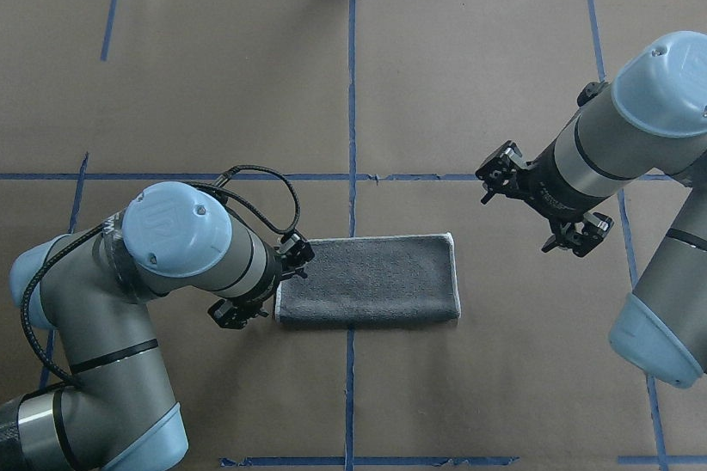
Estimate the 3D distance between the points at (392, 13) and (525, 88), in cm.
25.7
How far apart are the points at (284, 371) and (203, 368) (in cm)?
10.7
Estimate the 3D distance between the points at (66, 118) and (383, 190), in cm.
50.4
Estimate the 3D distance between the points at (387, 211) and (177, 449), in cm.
46.7
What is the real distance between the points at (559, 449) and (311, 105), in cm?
60.8
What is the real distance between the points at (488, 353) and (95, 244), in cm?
51.5
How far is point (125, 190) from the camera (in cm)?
88.8
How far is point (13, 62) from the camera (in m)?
0.969
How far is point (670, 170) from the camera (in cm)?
47.2
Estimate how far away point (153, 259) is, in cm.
47.8
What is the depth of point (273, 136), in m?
0.925
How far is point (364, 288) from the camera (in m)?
0.825
